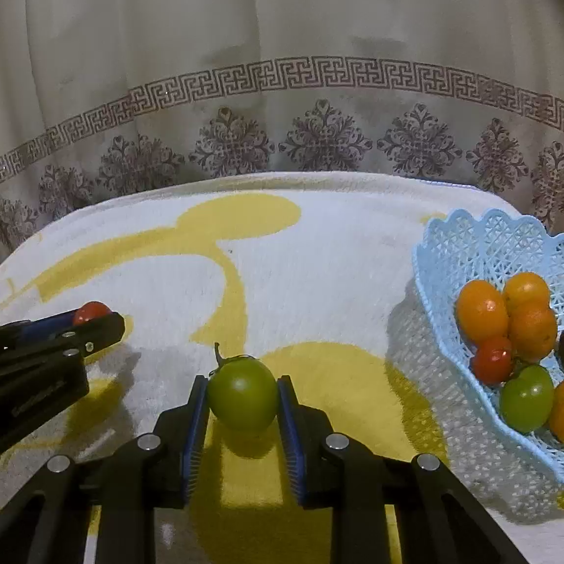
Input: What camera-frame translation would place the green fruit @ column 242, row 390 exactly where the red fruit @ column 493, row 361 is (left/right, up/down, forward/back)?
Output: right 5.2 in, then up 0.1 in, then forward 0.4 in
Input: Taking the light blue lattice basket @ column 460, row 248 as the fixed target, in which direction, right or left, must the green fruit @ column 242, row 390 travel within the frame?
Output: right
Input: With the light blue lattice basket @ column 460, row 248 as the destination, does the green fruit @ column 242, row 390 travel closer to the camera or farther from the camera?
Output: farther
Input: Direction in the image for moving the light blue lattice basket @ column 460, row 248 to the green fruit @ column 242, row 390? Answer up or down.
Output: down
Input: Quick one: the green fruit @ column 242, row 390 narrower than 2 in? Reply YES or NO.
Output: YES
